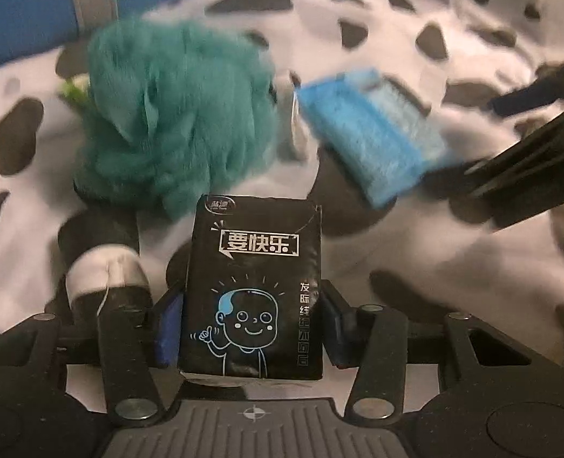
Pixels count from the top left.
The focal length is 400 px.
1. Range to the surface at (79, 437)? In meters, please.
0.052m
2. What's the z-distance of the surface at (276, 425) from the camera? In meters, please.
0.061m
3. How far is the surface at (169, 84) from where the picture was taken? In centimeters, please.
18.6cm
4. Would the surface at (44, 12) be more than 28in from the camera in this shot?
Nope
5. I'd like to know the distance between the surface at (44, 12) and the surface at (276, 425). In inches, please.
15.7in
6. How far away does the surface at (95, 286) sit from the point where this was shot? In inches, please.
7.0in
